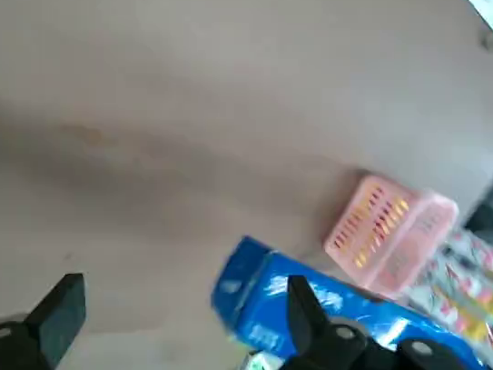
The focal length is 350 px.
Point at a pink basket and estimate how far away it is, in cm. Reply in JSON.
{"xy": [391, 226], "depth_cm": 74.9}
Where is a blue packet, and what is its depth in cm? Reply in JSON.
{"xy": [248, 296], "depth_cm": 19.3}
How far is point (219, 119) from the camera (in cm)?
56.7
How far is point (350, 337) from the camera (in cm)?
9.5
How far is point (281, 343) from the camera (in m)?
0.192
